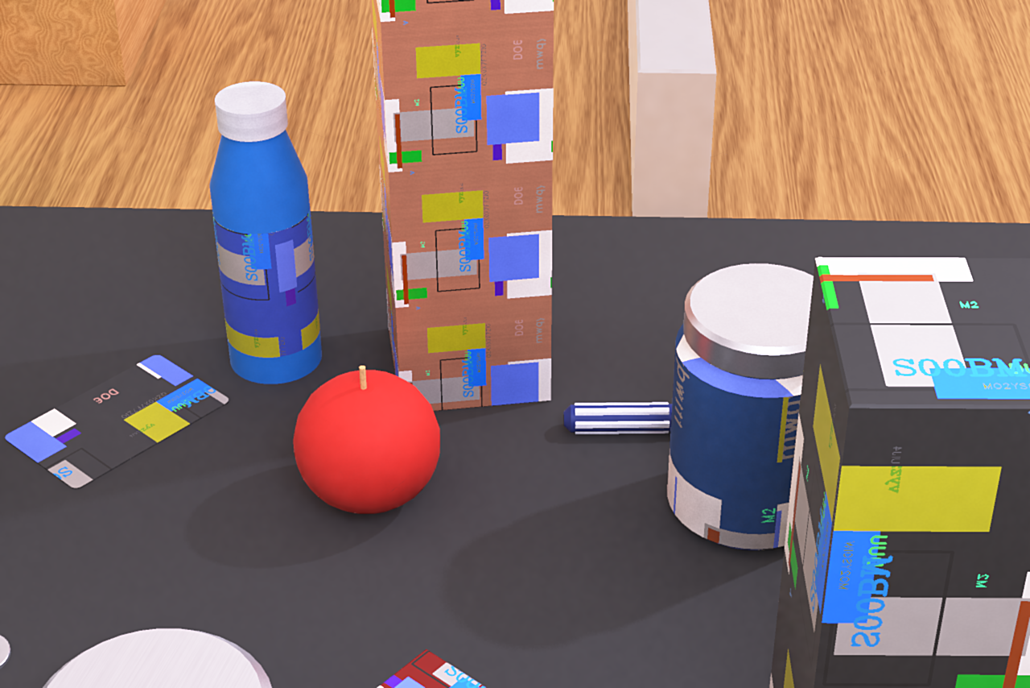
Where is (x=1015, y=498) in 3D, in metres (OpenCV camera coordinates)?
(0.143, 0.044, 0.517)

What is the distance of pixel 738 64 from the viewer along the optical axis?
9.883ft

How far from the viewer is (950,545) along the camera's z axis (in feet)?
1.731

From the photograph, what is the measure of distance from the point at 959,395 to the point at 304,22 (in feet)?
9.035

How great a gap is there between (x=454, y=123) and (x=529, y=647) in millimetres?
211

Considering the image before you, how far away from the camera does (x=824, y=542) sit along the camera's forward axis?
0.542 m

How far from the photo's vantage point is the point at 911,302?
54.0 cm

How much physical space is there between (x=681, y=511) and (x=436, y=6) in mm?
226

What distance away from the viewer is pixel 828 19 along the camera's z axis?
3.150 meters

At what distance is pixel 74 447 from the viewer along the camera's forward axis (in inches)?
31.28

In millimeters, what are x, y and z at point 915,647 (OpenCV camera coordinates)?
(122, 92, 551)

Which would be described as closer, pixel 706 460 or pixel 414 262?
pixel 706 460

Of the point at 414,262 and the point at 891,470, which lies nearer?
the point at 891,470

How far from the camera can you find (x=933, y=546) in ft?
1.732

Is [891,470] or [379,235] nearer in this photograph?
[891,470]

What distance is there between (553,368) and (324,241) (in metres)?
0.162

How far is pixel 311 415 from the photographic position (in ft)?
2.412
